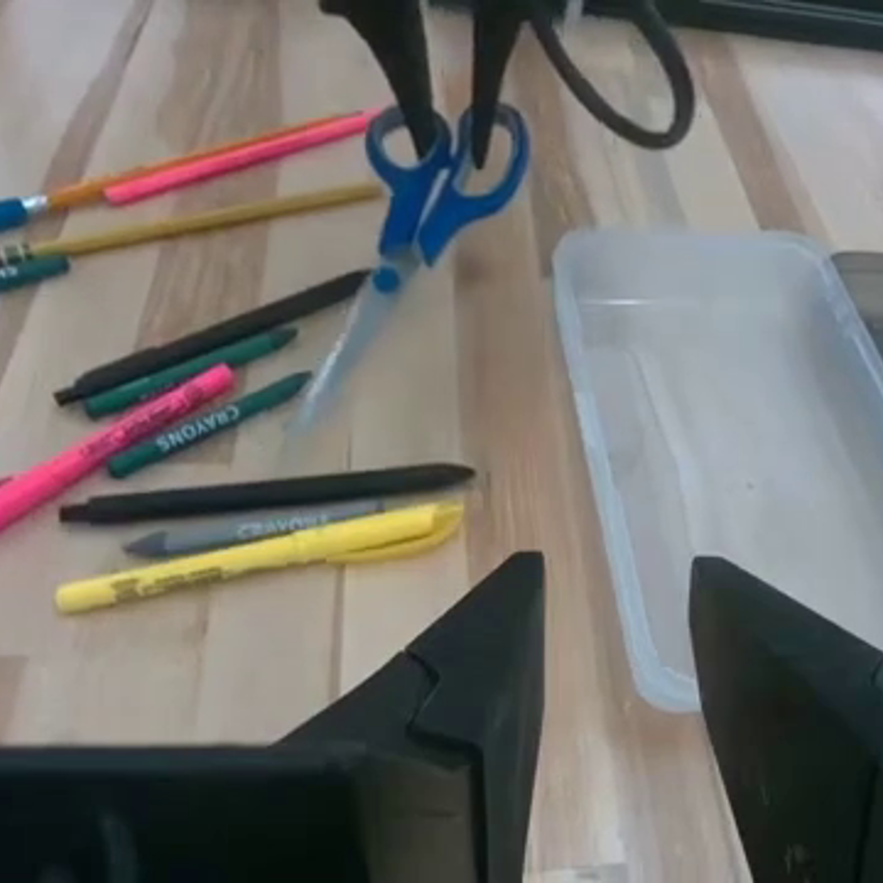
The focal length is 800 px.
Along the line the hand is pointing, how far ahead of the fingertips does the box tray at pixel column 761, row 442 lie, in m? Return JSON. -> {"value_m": 0.228}
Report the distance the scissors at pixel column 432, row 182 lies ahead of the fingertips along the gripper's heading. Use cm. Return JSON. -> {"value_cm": 25.9}
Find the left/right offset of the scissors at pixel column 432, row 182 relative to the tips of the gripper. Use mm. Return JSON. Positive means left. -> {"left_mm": 59}
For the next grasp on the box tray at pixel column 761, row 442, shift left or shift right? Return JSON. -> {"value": "right"}
